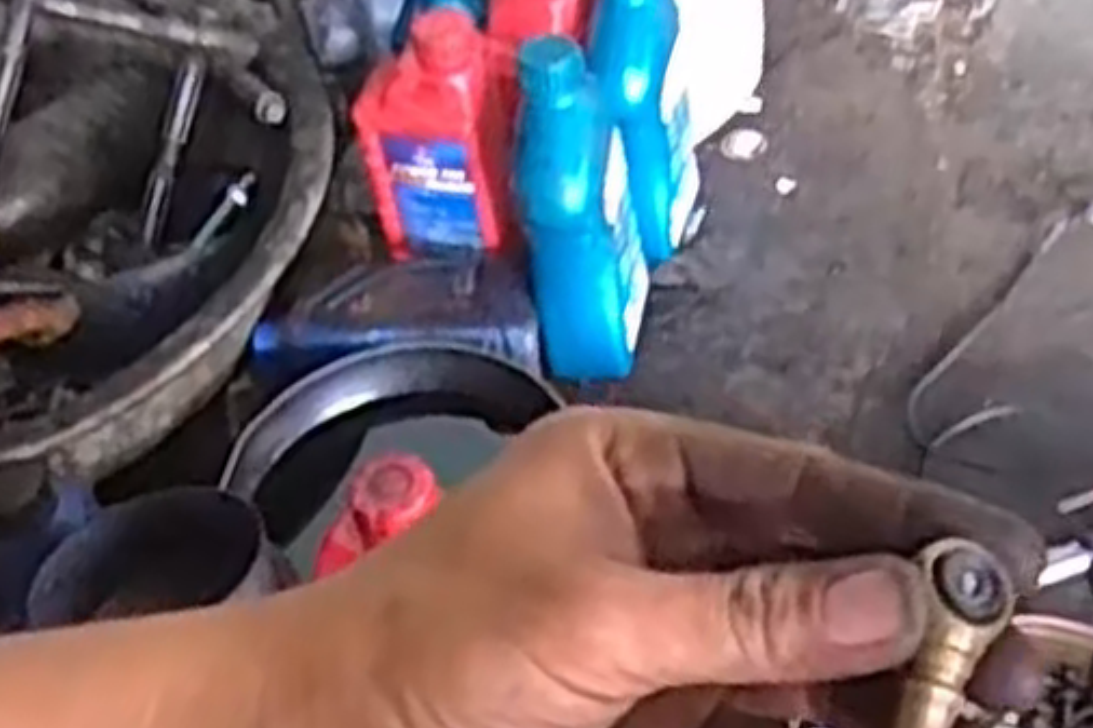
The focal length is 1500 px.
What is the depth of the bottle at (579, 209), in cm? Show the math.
Opposite edges: (543, 37), (604, 383)
Real size: about 24.6 cm
Size in the image = sqrt((604 - 543)^2 + (383 - 37)^2) = 351 px
Distance = focal length * real size / size in the image = 1500 * 24.6 / 351 = 105.1 cm
